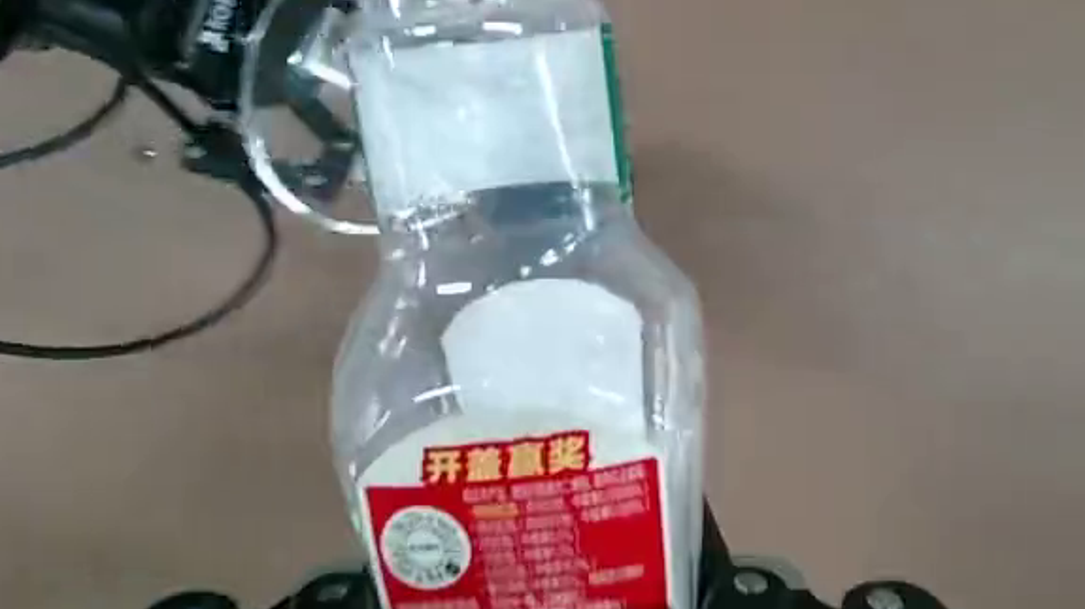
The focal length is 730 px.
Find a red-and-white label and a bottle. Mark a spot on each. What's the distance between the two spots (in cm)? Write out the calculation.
Red-and-white label: pixel (521, 549), depth ≈ 10.2 cm
Bottle: pixel (517, 404), depth ≈ 9.9 cm
Difference in the image plane ≈ 2.1 cm
Depth difference = 10.2 - 9.9 = 0.3 cm
Distance = √(difference in the image plane² + depth difference²) = √(2.1² + 0.3²) = 2.1 cm
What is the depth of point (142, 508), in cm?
65.4
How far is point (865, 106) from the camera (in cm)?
59.6
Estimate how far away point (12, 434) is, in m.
0.671
